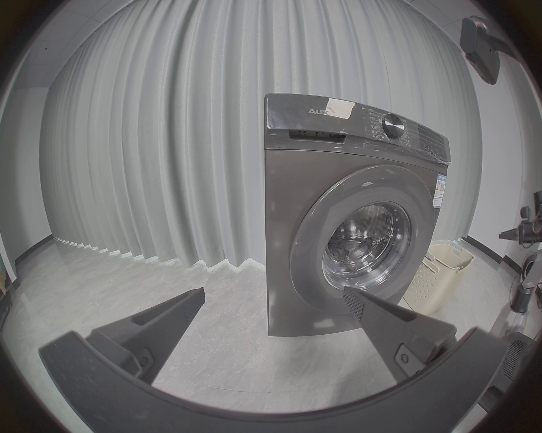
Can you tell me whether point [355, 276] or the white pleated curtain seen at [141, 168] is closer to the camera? point [355, 276]
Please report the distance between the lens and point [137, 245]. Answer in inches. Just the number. 38.4
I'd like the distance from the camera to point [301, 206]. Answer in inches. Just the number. 13.0
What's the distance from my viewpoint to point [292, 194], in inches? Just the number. 12.6
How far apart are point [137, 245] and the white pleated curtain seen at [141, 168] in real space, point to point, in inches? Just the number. 26.4
